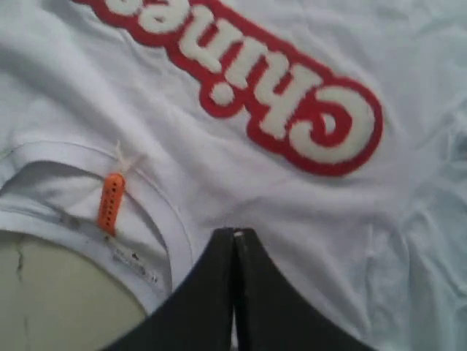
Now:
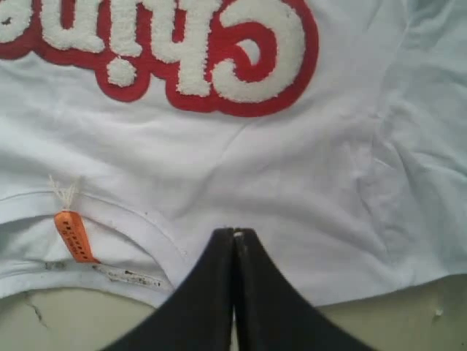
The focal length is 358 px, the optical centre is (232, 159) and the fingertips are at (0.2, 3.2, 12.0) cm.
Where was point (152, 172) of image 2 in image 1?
[203, 178]
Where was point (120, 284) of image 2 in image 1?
[120, 265]
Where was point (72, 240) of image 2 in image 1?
[107, 203]
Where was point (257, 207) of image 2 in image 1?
[279, 246]
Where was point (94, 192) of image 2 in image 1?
[145, 172]
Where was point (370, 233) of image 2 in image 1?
[362, 308]
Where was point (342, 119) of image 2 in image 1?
[375, 204]
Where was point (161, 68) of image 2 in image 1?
[254, 105]
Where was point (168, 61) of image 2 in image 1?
[262, 102]
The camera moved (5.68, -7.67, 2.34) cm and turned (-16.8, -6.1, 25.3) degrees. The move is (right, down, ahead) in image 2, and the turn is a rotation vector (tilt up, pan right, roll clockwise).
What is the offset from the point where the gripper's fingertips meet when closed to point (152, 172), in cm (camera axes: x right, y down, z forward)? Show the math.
In image 1: (203, 178)
Lens distortion: small
Without the rotation = (203, 178) rotated by (16.8, 6.1, -25.3) degrees = (228, 77)
Disparity in y = 77 - 172 = -95 px
Pixels from centre = 77 - 159 = -82 px
Depth = (focal length × move down - pixels from centre × move ahead) / disparity = (358 × (-7.67) - (-82) × 2.34) / (-95) = (-2745.86 - (-191.88)) / (-95) = -2553.98 / (-95) = 26.9 cm
Right of the camera = (x - centre x) × depth / focal length = (152 - 232) × 26.9 / 358 = -6.0 cm
Down from the camera = (y - centre y) × depth / focal length = (172 - 159) × 26.9 / 358 = 1.0 cm
Offset = (right, down, depth) - fingertips = (-6.0, 1.0, 26.9) - (0.2, 3.2, 12.0) = (-6.2, -2.2, 14.9) cm
Between the fingers? no
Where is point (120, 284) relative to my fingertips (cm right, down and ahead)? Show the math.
In image 1: (120, 265)
Lens distortion: small
Without the rotation = (120, 265) rotated by (16.8, 6.1, -25.3) degrees = (194, 186)
Disparity in y = 186 - 284 = -98 px
Pixels from centre = 186 - 159 = 27 px
Depth = (focal length × move down - pixels from centre × move ahead) / disparity = (358 × (-7.67) - 27 × 2.34) / (-98) = (-2745.86 - 63.18) / (-98) = -2809.04 / (-98) = 28.7 cm
Right of the camera = (x - centre x) × depth / focal length = (120 - 232) × 28.7 / 358 = -9.0 cm
Down from the camera = (y - centre y) × depth / focal length = (284 - 159) × 28.7 / 358 = 10.0 cm
Offset = (right, down, depth) - fingertips = (-9.0, 10.0, 28.7) - (0.2, 3.2, 12.0) = (-9.2, 6.8, 16.7) cm
Between the fingers? no
